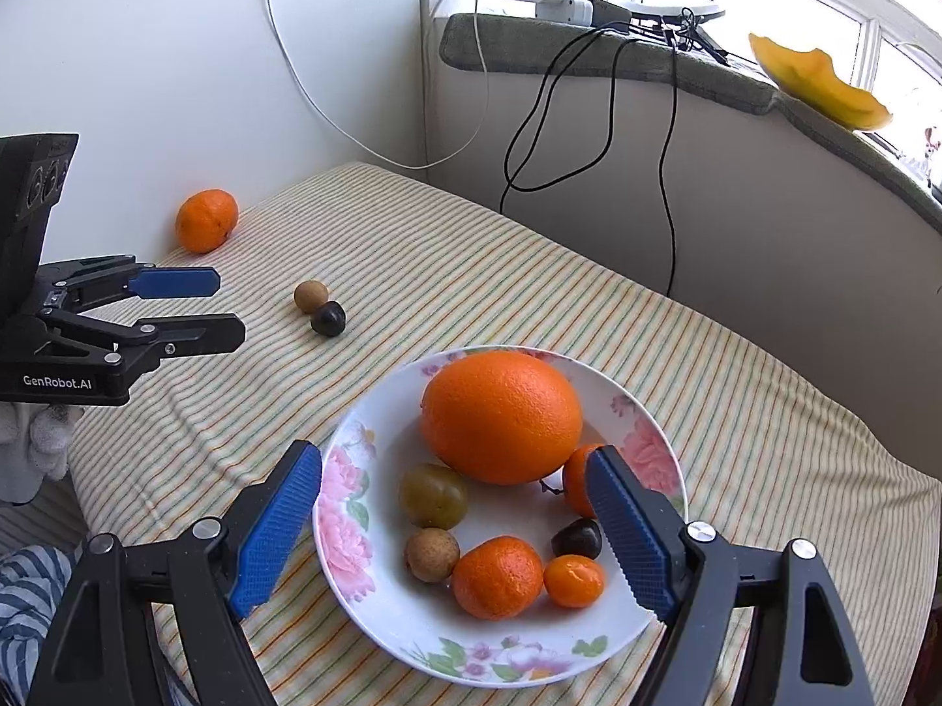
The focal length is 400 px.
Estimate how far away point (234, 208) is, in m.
0.362
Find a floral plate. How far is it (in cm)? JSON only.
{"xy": [342, 537], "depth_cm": 16.0}
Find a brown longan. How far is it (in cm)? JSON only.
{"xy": [431, 553], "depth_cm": 15.4}
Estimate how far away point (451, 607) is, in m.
0.150
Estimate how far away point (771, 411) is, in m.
0.224
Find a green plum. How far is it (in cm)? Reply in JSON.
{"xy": [433, 495], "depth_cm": 17.3}
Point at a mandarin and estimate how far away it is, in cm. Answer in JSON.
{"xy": [206, 219], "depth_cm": 33.3}
